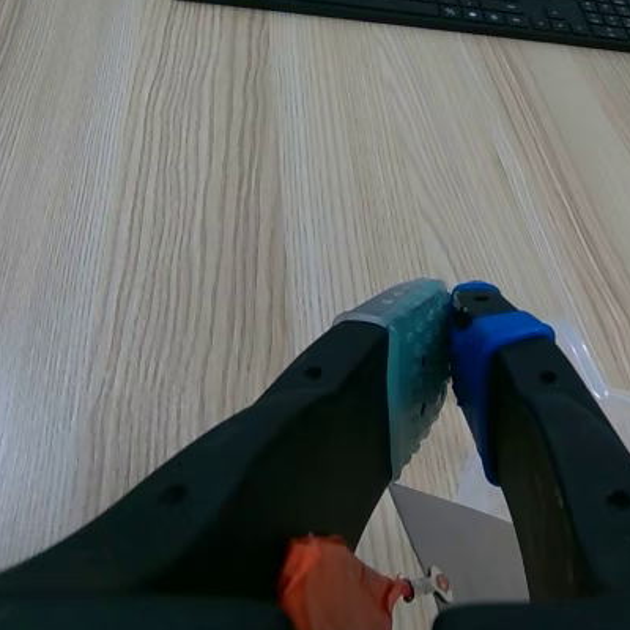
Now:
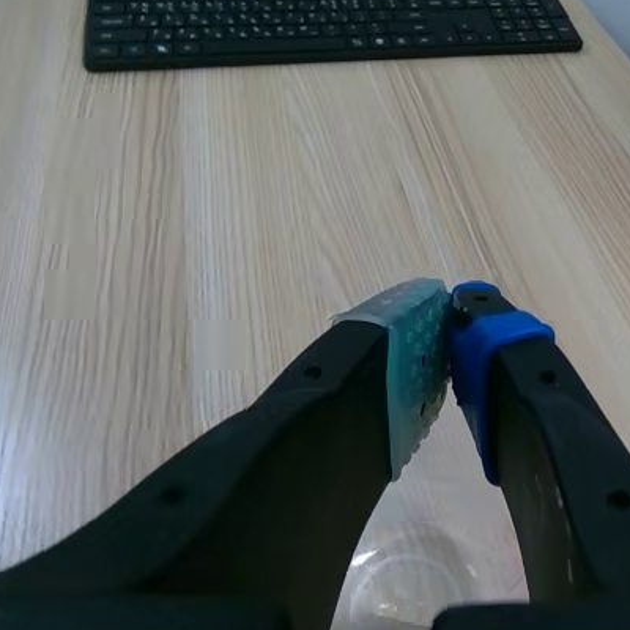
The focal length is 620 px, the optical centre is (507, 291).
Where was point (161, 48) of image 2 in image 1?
out of view
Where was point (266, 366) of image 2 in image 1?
hidden
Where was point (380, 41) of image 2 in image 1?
[473, 15]
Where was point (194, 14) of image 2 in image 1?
out of view
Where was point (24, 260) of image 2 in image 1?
[108, 183]
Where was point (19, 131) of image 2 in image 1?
[100, 48]
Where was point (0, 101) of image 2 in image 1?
[80, 15]
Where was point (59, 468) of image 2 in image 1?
[151, 411]
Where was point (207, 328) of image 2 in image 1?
[306, 280]
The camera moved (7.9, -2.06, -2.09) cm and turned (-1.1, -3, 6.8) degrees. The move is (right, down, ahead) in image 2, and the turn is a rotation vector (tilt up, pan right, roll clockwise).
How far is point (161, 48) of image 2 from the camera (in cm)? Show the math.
Match in image 1: out of view, so can't triangulate
Estimated depth ≈ 47.1 cm
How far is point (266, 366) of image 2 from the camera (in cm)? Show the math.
Match in image 1: hidden, so can't triangulate
Estimated depth ≈ 32.5 cm
